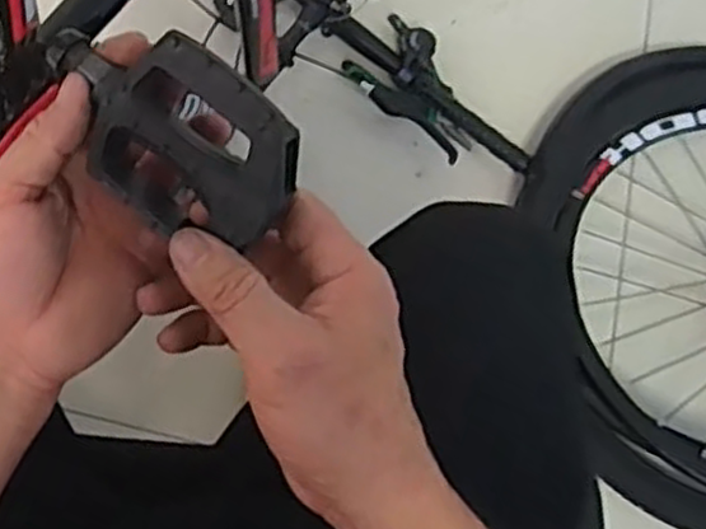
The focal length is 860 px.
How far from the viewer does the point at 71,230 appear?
38.1cm

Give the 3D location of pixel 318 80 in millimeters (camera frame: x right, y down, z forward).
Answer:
(-43, -231, 1079)

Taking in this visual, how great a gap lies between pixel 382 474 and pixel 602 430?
736 millimetres

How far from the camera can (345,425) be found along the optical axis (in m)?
0.341

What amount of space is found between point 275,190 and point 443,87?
78.2cm

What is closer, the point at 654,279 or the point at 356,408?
the point at 356,408

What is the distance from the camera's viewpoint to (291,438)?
33.6 cm

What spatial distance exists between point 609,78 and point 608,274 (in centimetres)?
23.3

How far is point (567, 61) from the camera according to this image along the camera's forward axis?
114.2 cm

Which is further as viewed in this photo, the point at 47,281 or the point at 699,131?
the point at 699,131

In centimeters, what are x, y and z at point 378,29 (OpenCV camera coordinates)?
(3.1, -29.1, 106.8)

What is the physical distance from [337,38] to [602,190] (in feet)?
1.196

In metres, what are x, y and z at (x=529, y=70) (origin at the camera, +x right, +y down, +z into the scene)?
(0.217, -0.248, 1.136)

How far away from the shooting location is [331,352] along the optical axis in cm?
33.8

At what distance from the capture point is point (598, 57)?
1147mm

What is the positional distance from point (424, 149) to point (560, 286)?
0.219 metres

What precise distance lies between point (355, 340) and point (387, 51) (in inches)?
31.02

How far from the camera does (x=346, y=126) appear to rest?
1.098 m

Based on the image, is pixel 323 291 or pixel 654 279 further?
pixel 654 279

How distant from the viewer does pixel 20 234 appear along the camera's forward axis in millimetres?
352

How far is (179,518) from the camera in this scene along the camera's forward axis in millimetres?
526
